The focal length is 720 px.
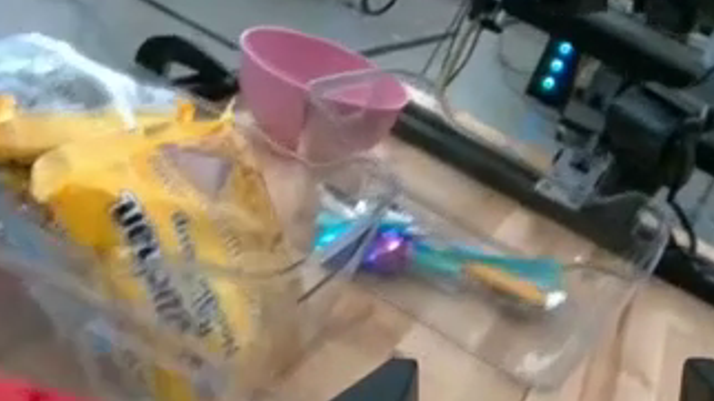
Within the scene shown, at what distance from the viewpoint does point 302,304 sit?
0.42 m

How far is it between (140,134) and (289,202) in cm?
22.2

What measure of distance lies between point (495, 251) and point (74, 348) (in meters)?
0.35

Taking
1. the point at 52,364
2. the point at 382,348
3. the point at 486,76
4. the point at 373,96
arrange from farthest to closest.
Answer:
the point at 486,76 > the point at 373,96 > the point at 382,348 > the point at 52,364

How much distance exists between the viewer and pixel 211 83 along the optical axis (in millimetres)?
672

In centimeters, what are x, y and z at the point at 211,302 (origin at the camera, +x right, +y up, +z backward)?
(-6.3, -4.6, -33.5)

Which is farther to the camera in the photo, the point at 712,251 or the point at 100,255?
the point at 712,251

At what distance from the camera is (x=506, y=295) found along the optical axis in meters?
0.52

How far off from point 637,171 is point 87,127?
0.51 meters

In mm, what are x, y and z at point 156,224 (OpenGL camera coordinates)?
(-82, -11, -320)

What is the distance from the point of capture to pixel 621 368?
50.7 centimetres

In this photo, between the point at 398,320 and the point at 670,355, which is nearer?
the point at 398,320

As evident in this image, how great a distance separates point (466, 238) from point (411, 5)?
482.5 cm

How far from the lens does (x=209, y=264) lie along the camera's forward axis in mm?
339

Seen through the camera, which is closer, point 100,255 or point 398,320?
point 100,255

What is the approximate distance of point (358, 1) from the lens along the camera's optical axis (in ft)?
15.93

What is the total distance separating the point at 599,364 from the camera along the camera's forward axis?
0.50 m

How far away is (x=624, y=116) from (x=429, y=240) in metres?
0.25

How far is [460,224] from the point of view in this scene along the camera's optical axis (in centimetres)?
62.9

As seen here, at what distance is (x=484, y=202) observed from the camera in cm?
68.7

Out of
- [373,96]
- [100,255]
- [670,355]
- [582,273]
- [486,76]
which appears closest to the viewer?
[100,255]

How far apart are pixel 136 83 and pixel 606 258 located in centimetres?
46.5

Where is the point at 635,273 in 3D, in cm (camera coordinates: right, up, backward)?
(26.9, -7.0, -66.1)
